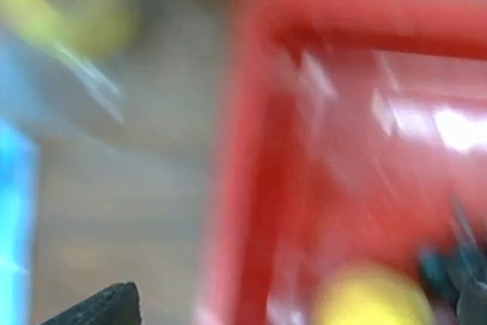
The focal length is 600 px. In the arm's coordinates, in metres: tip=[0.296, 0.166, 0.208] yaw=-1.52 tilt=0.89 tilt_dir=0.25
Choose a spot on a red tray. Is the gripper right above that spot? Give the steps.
Red tray: at (315, 198)
Spot straight below the gripper: (384, 253)
Offset right in the image: about -0.038 m
Offset up in the image: about 0.031 m
Image right, in the arm's axes = (cos(yaw), sin(yaw)) = (cos(-1.52), sin(-1.52)) = (0.051, -0.999)
Image up, in the arm's axes = (-sin(yaw), cos(yaw)) = (0.999, 0.051)
Move = offset right * image right + offset up * image up = -0.038 * (0.051, -0.999) + 0.031 * (0.999, 0.051) = (0.029, 0.040) m
New position = tip + move = (0.296, 0.166) + (0.029, 0.040) = (0.325, 0.206) m
Distance to move = sqrt(0.029^2 + 0.040^2) = 0.049 m
Lined up (within 0.02 m)? 0.049 >= 0.02, so no
